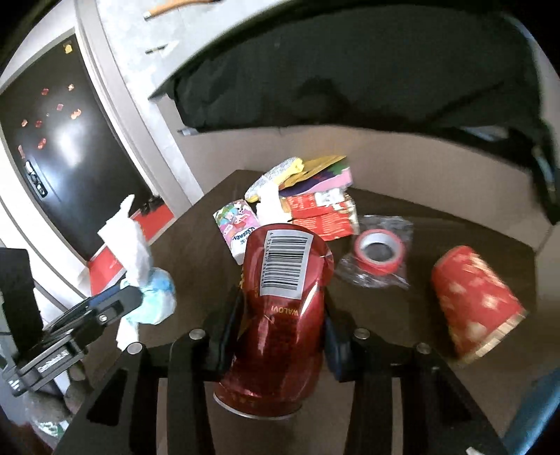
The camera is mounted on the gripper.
Compare the depth of the point at (233, 102) and the point at (122, 286). Which is farther? The point at (233, 102)
How far is the point at (165, 233) from the point at (122, 286)? 257 mm
between the point at (308, 290) and the point at (165, 233) which is further from camera The point at (165, 233)
